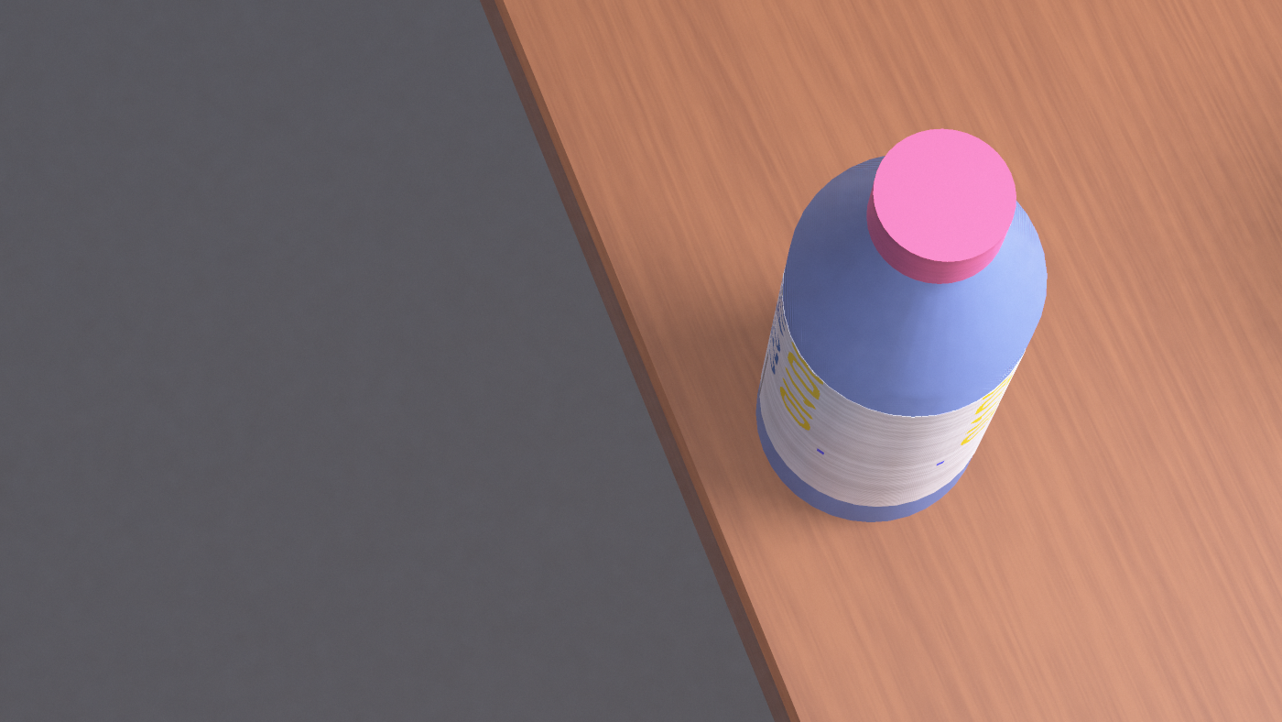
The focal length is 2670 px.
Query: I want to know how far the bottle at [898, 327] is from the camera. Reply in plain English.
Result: 579 millimetres from the camera.
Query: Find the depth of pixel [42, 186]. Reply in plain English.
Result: 1552 millimetres or so.
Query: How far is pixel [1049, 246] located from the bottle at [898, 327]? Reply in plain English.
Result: Straight line: 149 millimetres.
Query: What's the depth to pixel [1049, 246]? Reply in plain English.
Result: Estimated at 716 millimetres.
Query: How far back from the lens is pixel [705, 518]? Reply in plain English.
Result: Close to 693 millimetres.
